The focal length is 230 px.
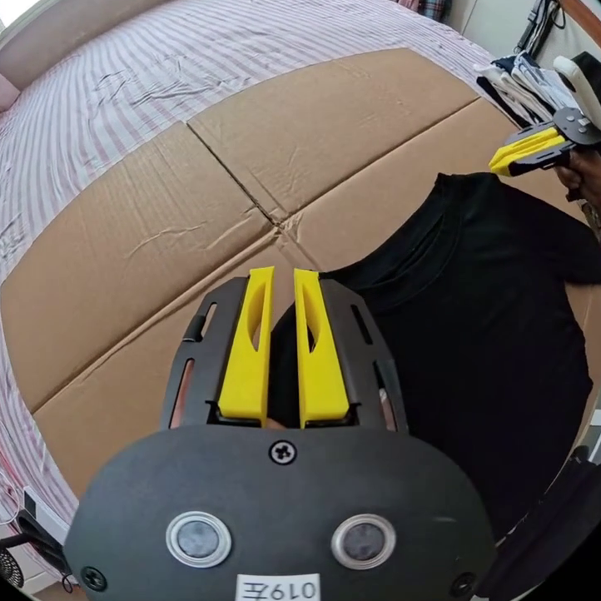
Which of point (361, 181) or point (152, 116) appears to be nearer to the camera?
point (361, 181)

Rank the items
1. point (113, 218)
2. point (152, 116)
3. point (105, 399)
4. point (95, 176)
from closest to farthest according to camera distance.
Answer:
1. point (105, 399)
2. point (113, 218)
3. point (95, 176)
4. point (152, 116)

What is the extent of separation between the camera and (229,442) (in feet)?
0.174

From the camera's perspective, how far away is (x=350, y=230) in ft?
1.009

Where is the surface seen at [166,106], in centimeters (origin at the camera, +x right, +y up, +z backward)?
(-30.8, 44.7, -36.7)

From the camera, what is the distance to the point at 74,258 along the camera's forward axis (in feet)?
0.876

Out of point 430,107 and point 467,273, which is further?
point 430,107

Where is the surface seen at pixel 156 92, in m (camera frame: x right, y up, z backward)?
(-0.363, 0.527, -0.371)

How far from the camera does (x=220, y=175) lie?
12.00 inches

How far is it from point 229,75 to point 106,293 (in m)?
0.584

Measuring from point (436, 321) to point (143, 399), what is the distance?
0.395 meters

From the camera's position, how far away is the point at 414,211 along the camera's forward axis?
12.58 inches

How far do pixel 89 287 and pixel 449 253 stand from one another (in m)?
0.541

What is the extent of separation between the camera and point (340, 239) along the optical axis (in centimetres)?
30.4

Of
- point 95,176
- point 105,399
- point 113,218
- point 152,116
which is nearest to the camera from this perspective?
point 105,399

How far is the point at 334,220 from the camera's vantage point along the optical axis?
308 mm

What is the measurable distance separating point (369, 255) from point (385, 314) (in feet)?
0.256

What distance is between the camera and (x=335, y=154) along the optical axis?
0.326 metres

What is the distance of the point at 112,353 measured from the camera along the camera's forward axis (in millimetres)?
257

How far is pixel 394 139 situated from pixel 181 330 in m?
0.463

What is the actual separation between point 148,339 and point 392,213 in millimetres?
382

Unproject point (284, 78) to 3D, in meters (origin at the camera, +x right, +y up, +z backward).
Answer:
(-0.021, 0.462, -0.352)
